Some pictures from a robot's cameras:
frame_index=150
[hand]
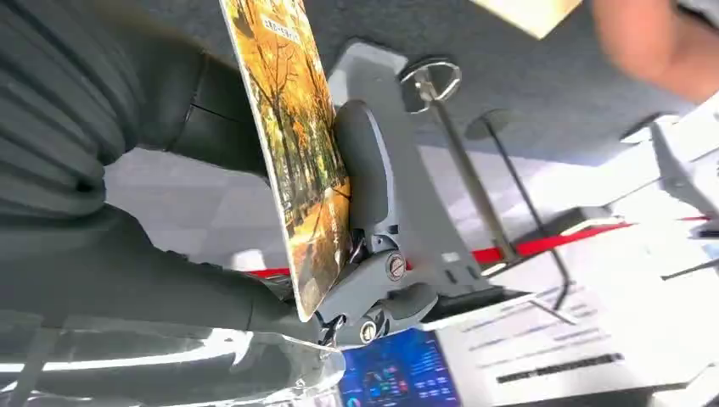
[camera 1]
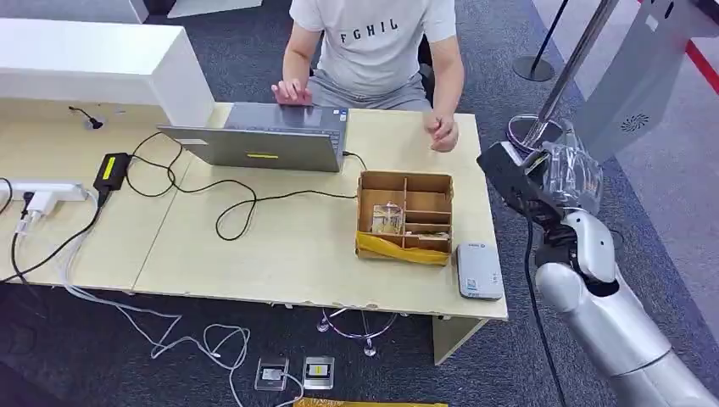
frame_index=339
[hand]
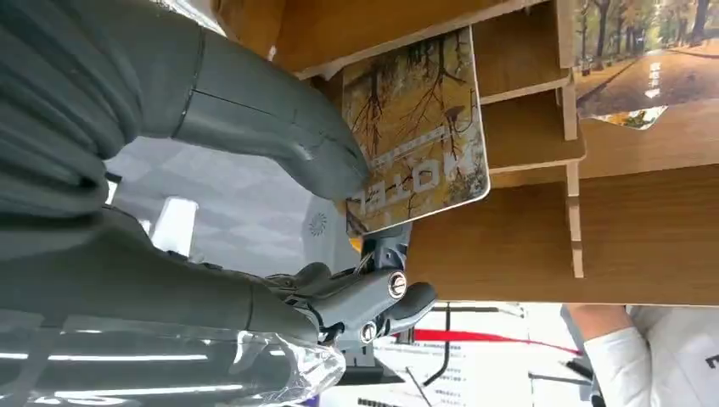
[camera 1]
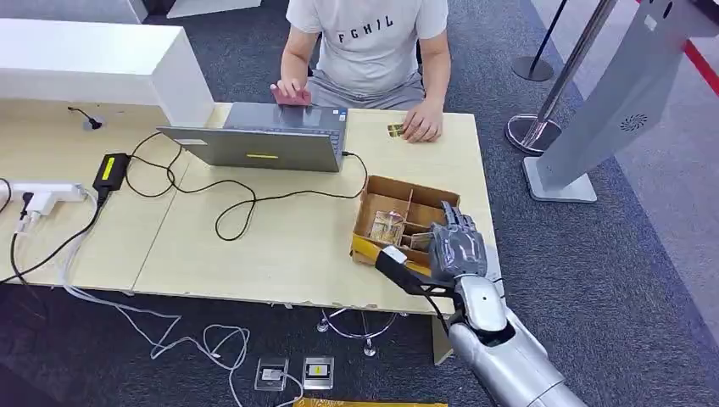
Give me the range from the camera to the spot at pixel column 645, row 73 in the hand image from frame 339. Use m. 0.13 m
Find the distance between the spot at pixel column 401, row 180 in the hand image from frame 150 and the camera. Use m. 1.25 m
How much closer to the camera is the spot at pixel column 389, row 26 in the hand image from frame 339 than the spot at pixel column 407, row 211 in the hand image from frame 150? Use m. 1.06 m
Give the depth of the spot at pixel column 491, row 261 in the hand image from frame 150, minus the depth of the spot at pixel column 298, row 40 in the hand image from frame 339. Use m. 1.24 m
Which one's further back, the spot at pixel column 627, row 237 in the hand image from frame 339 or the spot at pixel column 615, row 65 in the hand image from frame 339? the spot at pixel column 627, row 237 in the hand image from frame 339
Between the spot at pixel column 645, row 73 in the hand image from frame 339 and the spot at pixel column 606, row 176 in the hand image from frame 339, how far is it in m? 0.06 m
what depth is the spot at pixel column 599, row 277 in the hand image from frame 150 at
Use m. 4.49 m
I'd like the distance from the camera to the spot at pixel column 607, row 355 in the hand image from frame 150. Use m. 4.25 m
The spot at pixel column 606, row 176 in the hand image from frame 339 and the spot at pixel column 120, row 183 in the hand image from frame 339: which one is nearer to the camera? the spot at pixel column 606, row 176 in the hand image from frame 339
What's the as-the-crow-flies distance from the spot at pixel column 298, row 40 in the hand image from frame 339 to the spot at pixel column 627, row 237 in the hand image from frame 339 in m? 0.16 m
